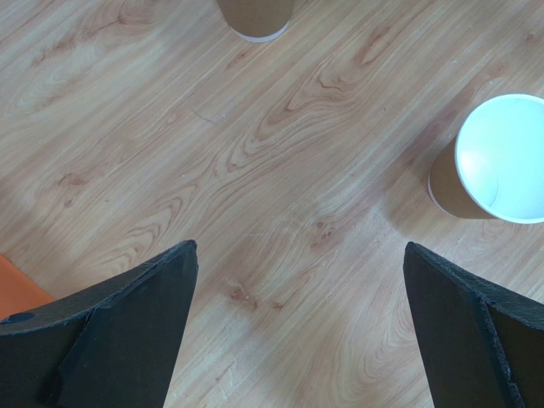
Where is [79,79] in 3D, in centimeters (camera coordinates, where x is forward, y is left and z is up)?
(35.5, 17.7, 11.6)

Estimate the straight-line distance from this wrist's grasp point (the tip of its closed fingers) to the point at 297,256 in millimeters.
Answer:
172

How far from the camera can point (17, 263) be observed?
0.331m

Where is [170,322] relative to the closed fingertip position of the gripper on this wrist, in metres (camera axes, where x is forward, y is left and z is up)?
(-0.028, 0.044, -0.018)

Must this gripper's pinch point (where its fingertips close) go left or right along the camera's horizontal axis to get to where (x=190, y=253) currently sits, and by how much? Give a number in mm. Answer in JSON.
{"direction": "left", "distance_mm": 42}

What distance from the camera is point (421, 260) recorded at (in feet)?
0.402

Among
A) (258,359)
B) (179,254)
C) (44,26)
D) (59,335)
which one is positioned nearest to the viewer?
(59,335)

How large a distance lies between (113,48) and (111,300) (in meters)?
0.337

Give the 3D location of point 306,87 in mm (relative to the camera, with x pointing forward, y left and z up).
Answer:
(342, -33, 108)

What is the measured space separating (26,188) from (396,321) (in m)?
0.343

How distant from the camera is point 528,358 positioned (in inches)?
2.48

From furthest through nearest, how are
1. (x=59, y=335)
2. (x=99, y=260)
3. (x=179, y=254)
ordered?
(x=99, y=260) > (x=179, y=254) > (x=59, y=335)

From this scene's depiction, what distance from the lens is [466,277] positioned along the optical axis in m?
0.101

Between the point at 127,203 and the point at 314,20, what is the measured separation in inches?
9.60

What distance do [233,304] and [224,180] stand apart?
10.8 centimetres

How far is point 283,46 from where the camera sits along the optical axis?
0.350m

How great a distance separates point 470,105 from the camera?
1.087 feet

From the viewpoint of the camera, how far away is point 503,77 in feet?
1.095

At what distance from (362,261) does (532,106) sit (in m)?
0.172

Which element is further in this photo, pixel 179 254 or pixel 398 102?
pixel 398 102

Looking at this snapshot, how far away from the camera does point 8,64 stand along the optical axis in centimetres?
36.0

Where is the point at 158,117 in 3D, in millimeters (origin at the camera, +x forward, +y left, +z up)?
(345, 103, 79)

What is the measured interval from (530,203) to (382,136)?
132 millimetres

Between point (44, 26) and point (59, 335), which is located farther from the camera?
point (44, 26)

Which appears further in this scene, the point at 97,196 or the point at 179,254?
the point at 97,196

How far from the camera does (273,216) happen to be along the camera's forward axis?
32.5cm

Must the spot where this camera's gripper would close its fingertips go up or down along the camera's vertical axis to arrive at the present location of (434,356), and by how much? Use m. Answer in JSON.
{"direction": "down", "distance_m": 0.027}
